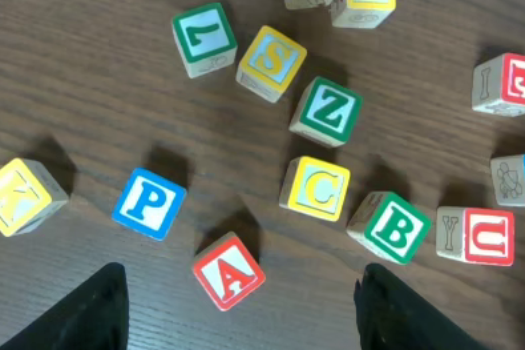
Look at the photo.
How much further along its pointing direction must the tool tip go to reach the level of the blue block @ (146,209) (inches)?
approximately 4.6 inches
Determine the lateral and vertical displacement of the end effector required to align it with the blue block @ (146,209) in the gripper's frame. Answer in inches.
1.9 inches left / 2.5 inches down
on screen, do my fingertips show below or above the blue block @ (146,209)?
below
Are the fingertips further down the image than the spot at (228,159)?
yes
